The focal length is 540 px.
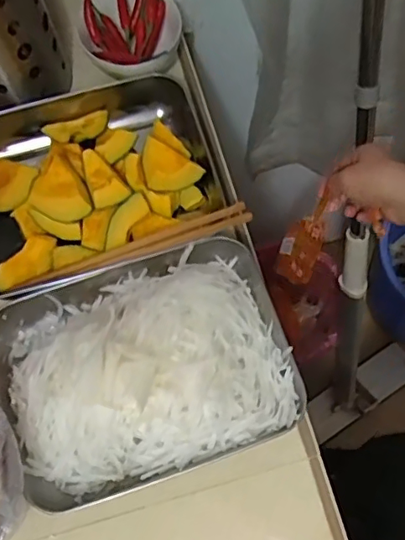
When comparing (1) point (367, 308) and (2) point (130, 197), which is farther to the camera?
(1) point (367, 308)

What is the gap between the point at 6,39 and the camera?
0.567 m

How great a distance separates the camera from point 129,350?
45.9 cm

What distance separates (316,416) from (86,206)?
39.00 inches

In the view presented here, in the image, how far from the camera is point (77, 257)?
1.789ft

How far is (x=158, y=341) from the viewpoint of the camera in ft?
1.541

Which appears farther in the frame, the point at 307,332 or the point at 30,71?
the point at 307,332

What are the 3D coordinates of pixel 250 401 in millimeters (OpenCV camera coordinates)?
(43, 117, 471)

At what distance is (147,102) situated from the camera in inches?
24.59

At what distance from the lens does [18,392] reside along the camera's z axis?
47.1 centimetres

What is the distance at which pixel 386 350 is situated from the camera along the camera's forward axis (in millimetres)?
1329

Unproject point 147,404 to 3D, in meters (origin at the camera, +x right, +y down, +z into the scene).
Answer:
(-0.046, 0.114, 0.450)

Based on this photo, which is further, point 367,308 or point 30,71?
point 367,308

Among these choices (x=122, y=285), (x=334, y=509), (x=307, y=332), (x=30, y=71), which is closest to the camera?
(x=334, y=509)

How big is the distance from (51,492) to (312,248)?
429 mm

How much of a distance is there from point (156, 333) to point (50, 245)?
0.150 m

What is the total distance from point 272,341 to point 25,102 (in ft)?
1.171

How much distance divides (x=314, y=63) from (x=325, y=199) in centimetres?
31.1

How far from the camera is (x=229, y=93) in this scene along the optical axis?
868mm

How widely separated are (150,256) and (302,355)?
819 mm

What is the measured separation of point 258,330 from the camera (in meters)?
0.502

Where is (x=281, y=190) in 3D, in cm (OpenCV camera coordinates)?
(15.7, -15.2, 109.5)

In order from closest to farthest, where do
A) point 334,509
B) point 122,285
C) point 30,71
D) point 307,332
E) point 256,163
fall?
point 334,509, point 122,285, point 30,71, point 256,163, point 307,332
